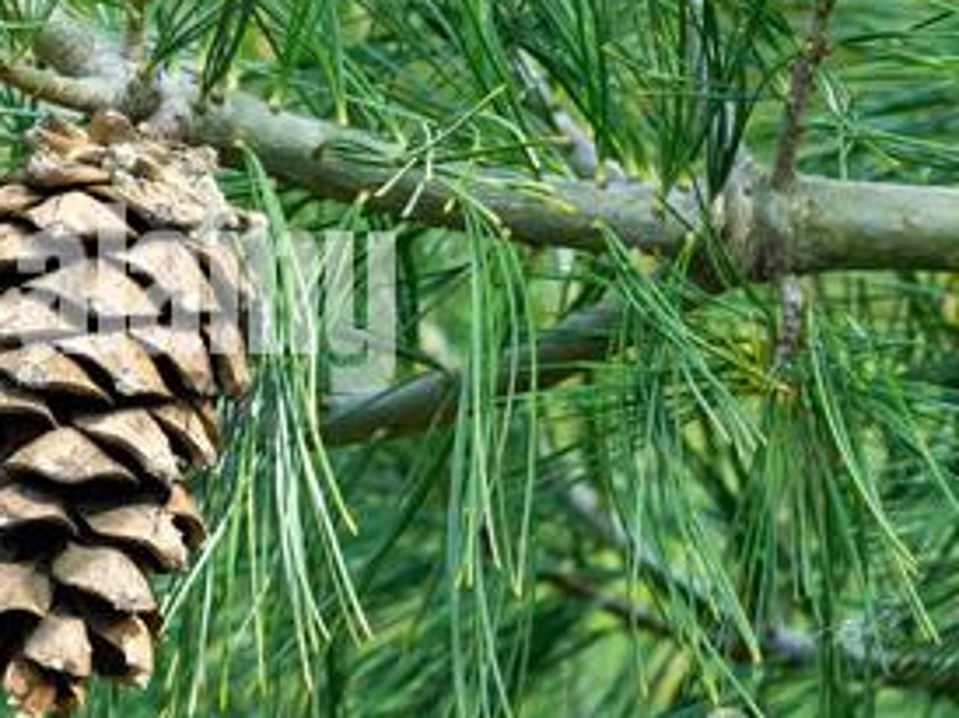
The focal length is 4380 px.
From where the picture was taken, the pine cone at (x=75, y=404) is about 101.4 centimetres away.
